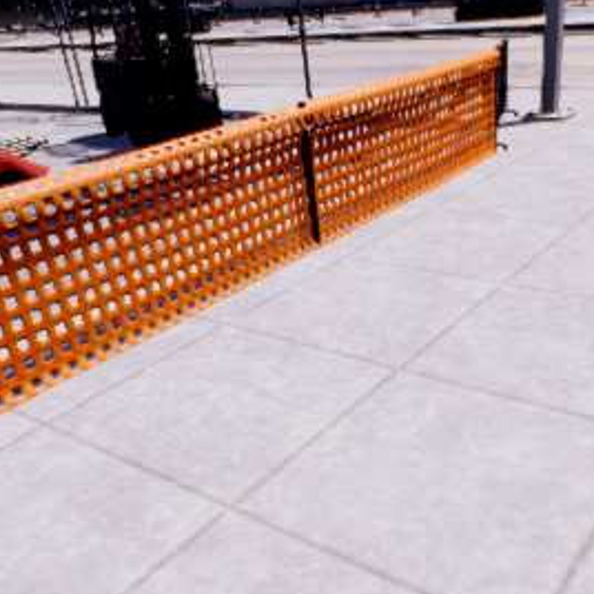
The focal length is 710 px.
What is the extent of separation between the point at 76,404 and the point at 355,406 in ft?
4.72

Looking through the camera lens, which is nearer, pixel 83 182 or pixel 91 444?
pixel 91 444

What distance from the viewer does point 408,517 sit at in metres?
2.55

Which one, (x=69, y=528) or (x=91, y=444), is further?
(x=91, y=444)

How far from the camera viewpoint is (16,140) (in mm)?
11570

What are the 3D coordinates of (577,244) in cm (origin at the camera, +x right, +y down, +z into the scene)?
(199, -35, 494)

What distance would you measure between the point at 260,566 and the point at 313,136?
3561 millimetres

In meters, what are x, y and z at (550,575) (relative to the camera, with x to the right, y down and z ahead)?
(0.84, 0.92, 2.19)

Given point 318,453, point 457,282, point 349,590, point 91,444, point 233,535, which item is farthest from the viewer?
point 457,282

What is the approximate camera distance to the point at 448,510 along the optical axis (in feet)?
8.37

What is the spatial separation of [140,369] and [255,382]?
710mm

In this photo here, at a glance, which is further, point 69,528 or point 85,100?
point 85,100

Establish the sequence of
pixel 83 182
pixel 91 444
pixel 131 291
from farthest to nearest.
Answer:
pixel 131 291, pixel 83 182, pixel 91 444

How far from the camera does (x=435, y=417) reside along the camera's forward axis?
10.3 feet

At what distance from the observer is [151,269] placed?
546 cm

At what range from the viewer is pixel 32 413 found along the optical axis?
12.0 ft

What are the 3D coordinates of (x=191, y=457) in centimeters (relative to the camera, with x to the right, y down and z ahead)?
(-45, 72, 310)

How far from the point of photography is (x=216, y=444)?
10.4 feet

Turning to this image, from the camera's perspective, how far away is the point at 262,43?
29.1 metres

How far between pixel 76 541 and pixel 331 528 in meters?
0.97

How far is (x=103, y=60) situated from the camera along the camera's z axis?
1151 centimetres

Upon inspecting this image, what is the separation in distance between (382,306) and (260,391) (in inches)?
44.4

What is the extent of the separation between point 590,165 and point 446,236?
2.38m
